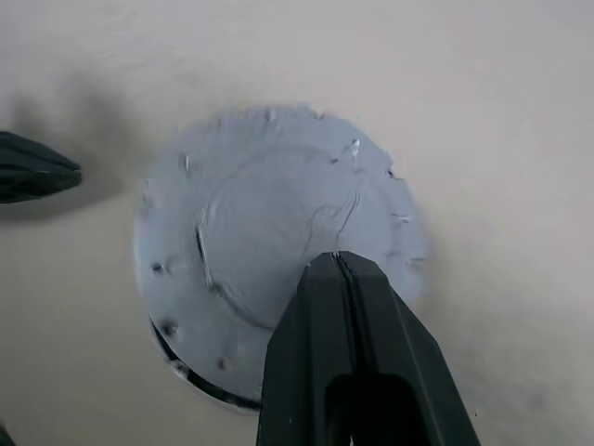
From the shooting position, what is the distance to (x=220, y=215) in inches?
4.10

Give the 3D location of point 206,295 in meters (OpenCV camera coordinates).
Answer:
(-0.024, 0.019, 0.097)

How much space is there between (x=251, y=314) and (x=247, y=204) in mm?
31

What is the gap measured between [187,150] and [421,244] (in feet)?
0.253

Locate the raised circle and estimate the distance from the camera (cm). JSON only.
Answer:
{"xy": [270, 233], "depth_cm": 10.3}

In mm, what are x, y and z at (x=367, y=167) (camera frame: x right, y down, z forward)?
(23, -17, 116)

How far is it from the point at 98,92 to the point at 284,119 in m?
0.157

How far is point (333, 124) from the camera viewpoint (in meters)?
0.121

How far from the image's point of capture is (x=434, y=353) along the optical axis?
62 millimetres

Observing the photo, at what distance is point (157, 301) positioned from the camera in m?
0.096

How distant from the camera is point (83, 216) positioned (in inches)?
6.92

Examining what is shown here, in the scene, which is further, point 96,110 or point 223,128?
point 96,110

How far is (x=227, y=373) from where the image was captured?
0.300 feet

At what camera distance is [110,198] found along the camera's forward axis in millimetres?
181

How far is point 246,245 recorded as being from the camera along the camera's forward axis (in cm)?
10.1

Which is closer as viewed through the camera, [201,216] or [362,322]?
[362,322]

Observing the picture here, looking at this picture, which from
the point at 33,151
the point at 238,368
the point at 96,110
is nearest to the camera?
the point at 238,368
